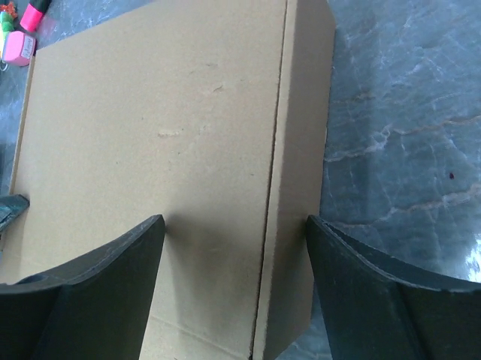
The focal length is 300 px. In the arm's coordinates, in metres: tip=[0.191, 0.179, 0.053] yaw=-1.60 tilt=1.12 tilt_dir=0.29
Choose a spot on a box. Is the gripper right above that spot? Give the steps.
Box: pixel (181, 110)
Where the gripper would land: (235, 221)
Offset right in the picture: about -0.022 m
Offset up in the picture: about 0.057 m
Picture right, in the arm's axes = (cos(yaw), sin(yaw)) = (cos(-1.60), sin(-1.60)) = (-0.029, -1.000)
Picture up, in the arm's axes = (-sin(yaw), cos(yaw)) = (1.000, -0.029)
Move = offset right * picture right + offset up * picture up = -0.022 * (-0.029, -1.000) + 0.057 * (1.000, -0.029) = (0.058, 0.020) m
Target = tip + move = (0.191, 0.179) + (0.058, 0.020) = (0.249, 0.199) m
Length of the move = sqrt(0.058^2 + 0.020^2) = 0.061 m
Lined up (within 0.02 m)? 0.061 >= 0.02, so no
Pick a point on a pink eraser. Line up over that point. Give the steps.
Pink eraser: pixel (19, 48)
Where the gripper would land: (235, 221)
Offset right in the picture: about -0.365 m
Offset up in the picture: about 0.240 m
Picture right, in the arm's axes = (cos(yaw), sin(yaw)) = (cos(-1.60), sin(-1.60)) = (-0.029, -1.000)
Picture up, in the arm's axes = (-sin(yaw), cos(yaw)) = (1.000, -0.029)
Move = offset right * picture right + offset up * picture up = -0.365 * (-0.029, -1.000) + 0.240 * (1.000, -0.029) = (0.251, 0.358) m
Target = tip + move = (0.191, 0.179) + (0.251, 0.358) = (0.442, 0.537) m
Length of the move = sqrt(0.251^2 + 0.358^2) = 0.437 m
Already lined up (within 0.02 m)? 0.437 >= 0.02, so no
